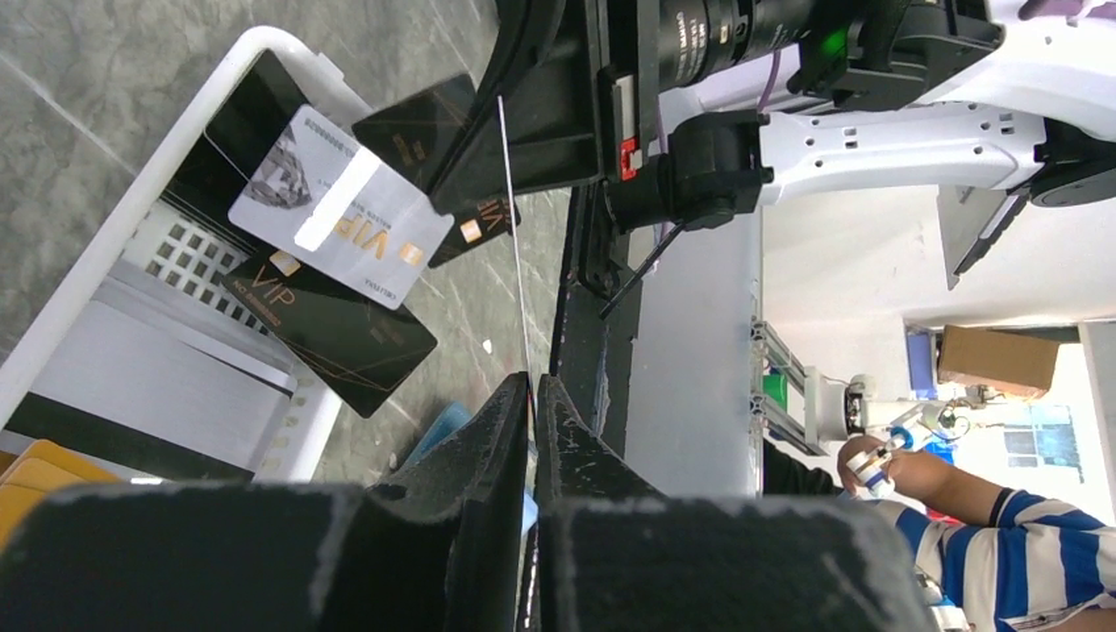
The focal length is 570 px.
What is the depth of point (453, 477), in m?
0.081
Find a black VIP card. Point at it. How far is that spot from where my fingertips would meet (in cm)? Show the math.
Where the fingertips would meet: pixel (533, 386), depth ~ 14.9 cm
Black VIP card: pixel (362, 342), depth ~ 25.9 cm
Forward = object depth - fingertip depth = 25.9 - 14.9 = 11.0 cm
Right of the fingertips ~ -8.2 cm
Down from the fingertips ~ -0.7 cm
Distance = sqrt(forward**2 + right**2 + down**2) = sqrt(11.0**2 + (-8.2)**2 + (-0.7)**2) = 13.7 cm
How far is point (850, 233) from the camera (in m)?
1.607
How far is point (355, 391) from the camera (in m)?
0.257
